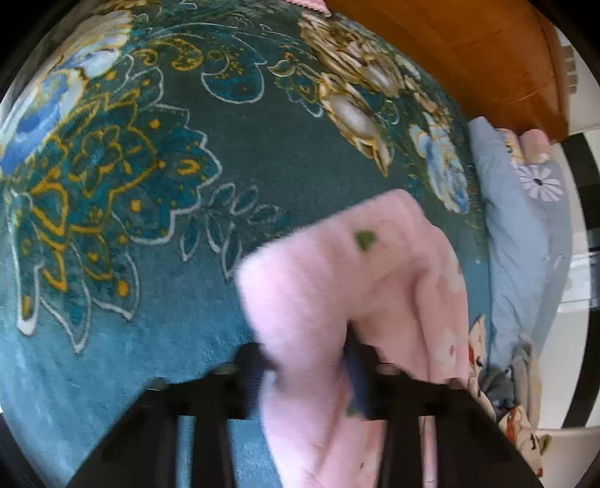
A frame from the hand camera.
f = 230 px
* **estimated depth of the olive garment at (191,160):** not visible
* **teal floral blanket pixel:** (158,188)
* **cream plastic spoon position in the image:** cream plastic spoon not visible
* **straight-line distance the spot at pixel (296,411) to the spot at pixel (262,243):** 9.7 centimeters
